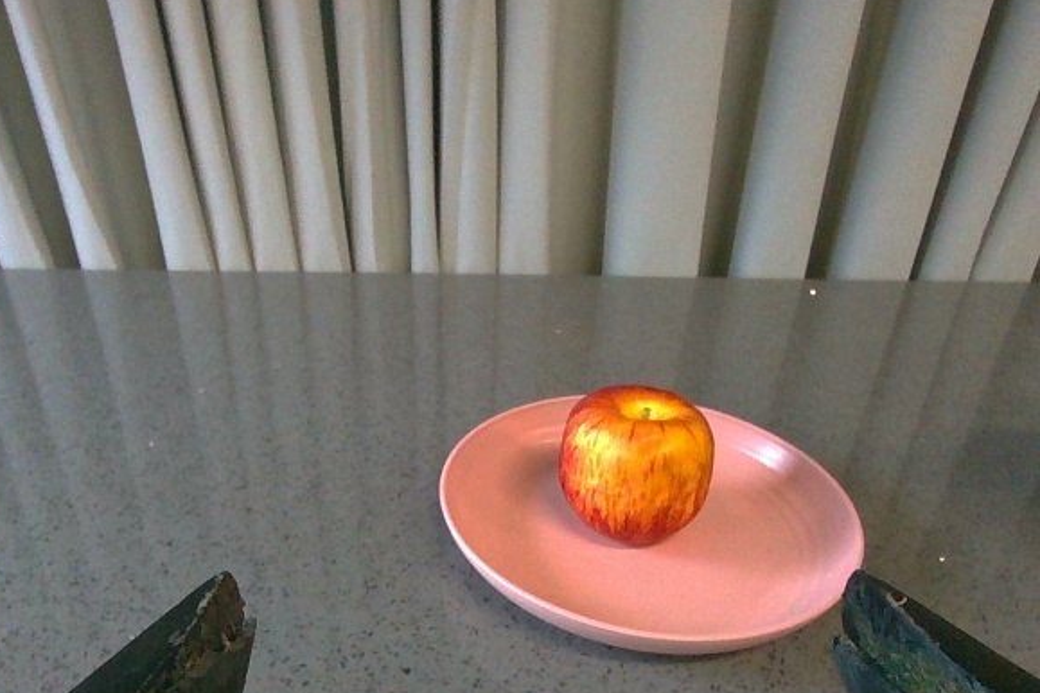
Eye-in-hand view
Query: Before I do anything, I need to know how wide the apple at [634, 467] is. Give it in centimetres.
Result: 6.8
